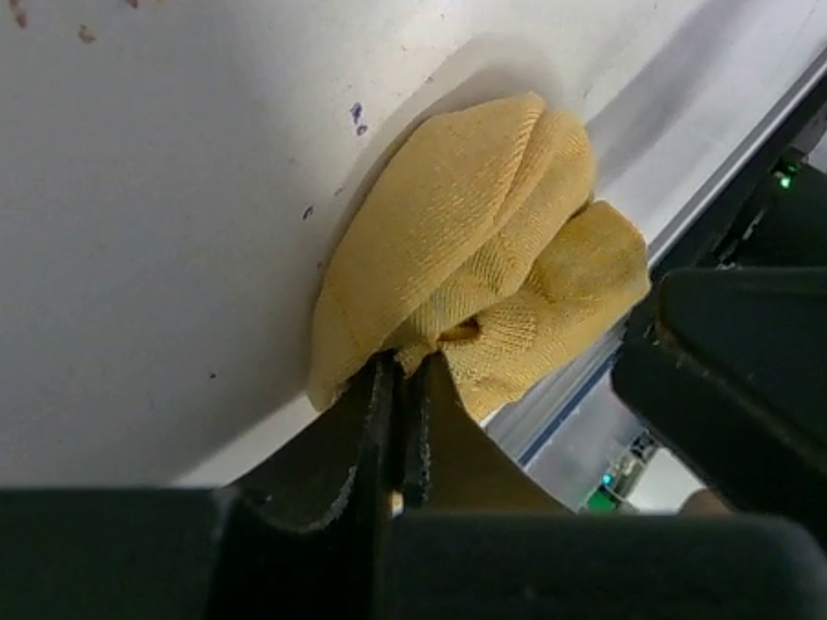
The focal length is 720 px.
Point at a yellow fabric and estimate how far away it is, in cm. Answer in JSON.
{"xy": [475, 255], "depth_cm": 12.5}
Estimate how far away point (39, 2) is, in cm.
6.2
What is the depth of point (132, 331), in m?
0.096
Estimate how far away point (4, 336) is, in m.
0.080
